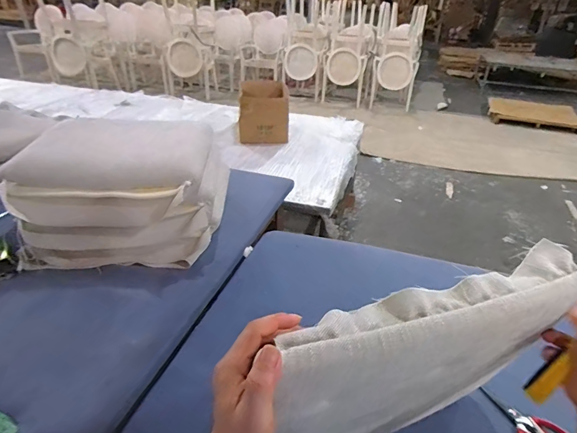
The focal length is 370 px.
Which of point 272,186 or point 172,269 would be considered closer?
point 172,269

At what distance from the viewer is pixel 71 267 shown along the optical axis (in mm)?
950

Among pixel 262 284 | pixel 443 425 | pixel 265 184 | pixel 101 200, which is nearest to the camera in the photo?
pixel 443 425

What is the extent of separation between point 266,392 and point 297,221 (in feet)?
7.57

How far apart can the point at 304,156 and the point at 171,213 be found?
1125mm

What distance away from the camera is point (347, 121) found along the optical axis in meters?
2.39

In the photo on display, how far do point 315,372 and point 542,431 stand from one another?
559 mm

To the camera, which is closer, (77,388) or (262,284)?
(77,388)

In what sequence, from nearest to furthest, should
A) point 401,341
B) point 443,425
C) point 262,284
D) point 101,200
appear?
point 401,341 → point 443,425 → point 101,200 → point 262,284

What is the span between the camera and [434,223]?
2610 mm

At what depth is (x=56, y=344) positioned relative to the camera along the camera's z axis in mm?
758

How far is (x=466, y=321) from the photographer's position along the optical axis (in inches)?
14.70

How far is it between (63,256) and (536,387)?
0.99 m

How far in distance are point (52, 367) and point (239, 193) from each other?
63.3 cm

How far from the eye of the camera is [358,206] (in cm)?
278.7

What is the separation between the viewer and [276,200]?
1270 millimetres

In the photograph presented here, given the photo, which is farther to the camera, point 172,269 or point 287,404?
point 172,269

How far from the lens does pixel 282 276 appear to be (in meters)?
1.07

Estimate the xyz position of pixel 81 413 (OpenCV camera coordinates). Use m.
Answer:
(-0.336, 0.321, 0.640)

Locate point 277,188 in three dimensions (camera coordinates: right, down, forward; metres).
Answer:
(-0.034, -0.100, 1.328)

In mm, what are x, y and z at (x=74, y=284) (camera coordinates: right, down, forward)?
(-497, 158, 917)

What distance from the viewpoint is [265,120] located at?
6.821ft

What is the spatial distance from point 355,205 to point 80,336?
2.24 m
